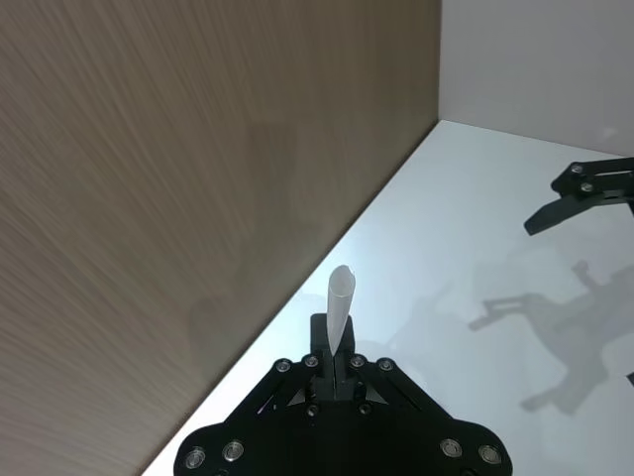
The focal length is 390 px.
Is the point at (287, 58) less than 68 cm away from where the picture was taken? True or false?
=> True.
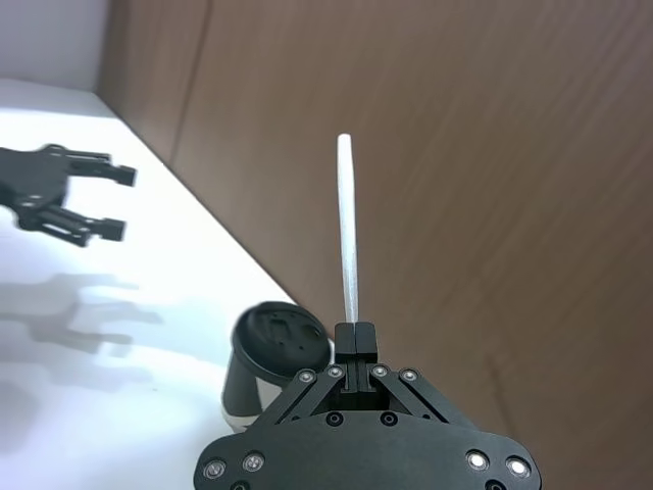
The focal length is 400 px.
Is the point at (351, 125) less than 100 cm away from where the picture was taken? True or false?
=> True.
